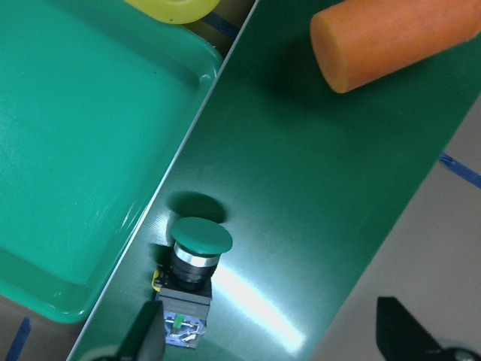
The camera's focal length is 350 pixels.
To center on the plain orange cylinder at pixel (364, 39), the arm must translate right.
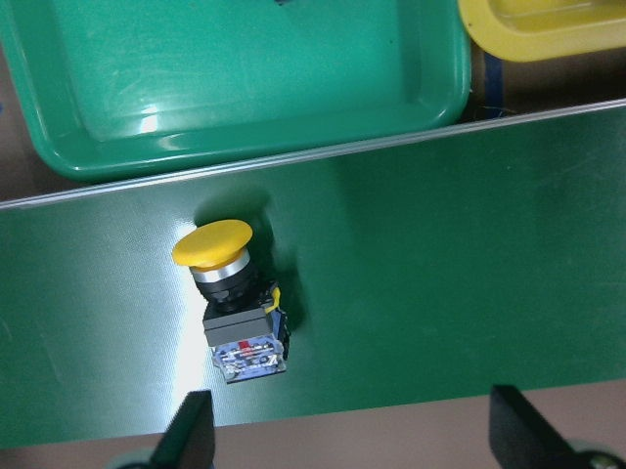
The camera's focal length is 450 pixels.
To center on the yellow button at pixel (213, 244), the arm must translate left.
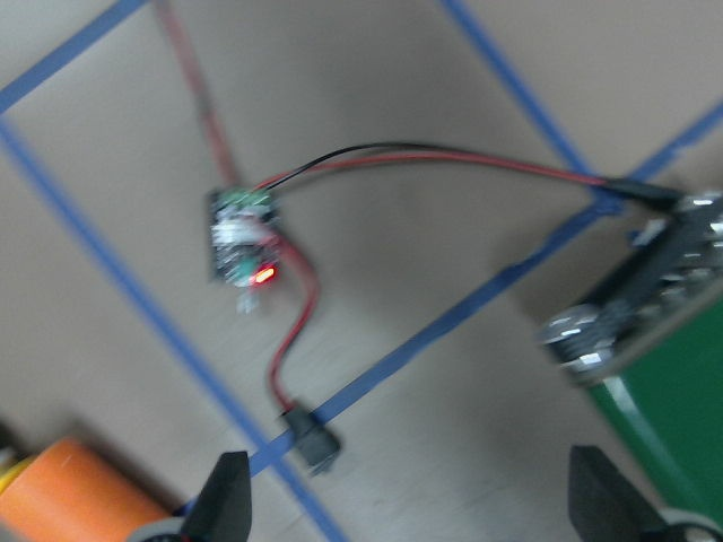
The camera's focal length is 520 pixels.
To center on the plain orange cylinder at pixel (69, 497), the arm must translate left.
